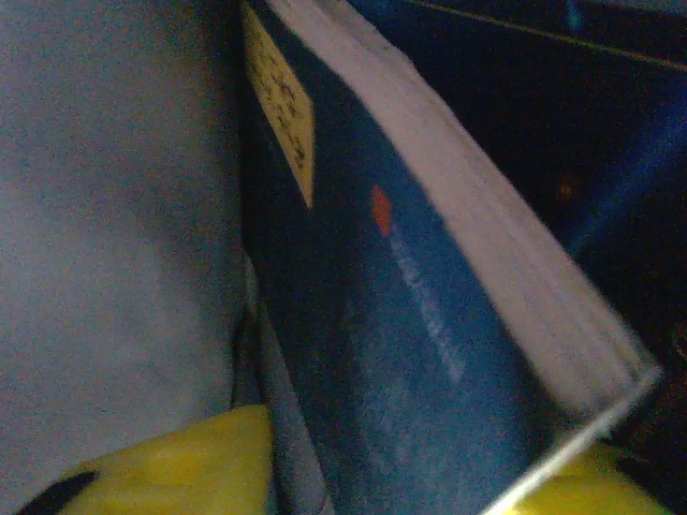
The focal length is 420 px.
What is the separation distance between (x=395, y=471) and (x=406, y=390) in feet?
0.067

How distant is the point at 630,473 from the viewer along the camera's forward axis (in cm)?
6.0

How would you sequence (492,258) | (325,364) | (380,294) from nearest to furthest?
(492,258)
(380,294)
(325,364)

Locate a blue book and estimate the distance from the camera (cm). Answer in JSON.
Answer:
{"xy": [408, 322], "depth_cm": 7.1}

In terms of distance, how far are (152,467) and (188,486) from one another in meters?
0.012

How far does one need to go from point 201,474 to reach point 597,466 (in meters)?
0.061

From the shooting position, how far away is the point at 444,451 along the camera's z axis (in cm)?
6.8

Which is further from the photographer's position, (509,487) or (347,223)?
(347,223)

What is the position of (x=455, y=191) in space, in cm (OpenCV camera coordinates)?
(1.5, -0.9, 5.9)

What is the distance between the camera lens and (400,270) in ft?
0.230

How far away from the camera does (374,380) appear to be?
8.5 centimetres

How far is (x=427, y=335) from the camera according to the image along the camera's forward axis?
0.220ft

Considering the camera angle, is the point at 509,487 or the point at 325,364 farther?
the point at 325,364

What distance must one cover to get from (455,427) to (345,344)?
35 mm

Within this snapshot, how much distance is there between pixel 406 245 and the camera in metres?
0.068

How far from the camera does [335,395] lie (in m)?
0.103

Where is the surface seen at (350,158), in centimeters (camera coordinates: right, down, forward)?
(0.1, -1.8, 7.7)

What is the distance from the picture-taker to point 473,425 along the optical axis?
0.062 meters
